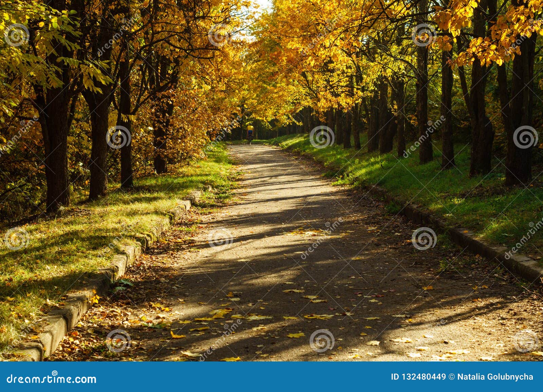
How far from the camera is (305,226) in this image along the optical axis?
10.5 metres

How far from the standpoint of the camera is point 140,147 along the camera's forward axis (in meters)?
18.7

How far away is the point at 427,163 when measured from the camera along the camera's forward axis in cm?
1608

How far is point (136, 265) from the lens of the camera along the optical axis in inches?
299

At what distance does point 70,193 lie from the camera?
15883mm

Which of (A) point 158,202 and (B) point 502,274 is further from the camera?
(A) point 158,202

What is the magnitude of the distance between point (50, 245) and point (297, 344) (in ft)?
16.9

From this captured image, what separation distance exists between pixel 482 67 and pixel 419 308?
9223mm

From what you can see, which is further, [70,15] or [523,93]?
[523,93]

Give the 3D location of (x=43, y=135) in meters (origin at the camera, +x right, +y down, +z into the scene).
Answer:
(-5.08, -1.34, 10.89)

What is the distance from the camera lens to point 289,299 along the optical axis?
5879 millimetres

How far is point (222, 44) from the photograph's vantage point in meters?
15.1

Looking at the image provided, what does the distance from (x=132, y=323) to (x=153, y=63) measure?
1310cm

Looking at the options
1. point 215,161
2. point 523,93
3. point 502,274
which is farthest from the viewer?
point 215,161

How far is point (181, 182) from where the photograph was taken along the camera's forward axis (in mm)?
16828

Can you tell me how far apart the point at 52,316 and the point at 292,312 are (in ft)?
8.10

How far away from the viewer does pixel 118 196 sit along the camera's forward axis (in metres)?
13.3

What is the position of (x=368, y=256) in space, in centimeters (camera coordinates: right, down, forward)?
(157, 97, 789)

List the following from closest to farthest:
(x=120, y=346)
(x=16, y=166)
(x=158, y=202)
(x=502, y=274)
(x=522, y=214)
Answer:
(x=120, y=346) → (x=502, y=274) → (x=522, y=214) → (x=158, y=202) → (x=16, y=166)

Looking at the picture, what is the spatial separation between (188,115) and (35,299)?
1468 centimetres

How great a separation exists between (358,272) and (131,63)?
10743mm

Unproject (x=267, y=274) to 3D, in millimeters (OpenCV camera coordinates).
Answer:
(-51, 1115, 6996)

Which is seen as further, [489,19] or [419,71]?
[419,71]
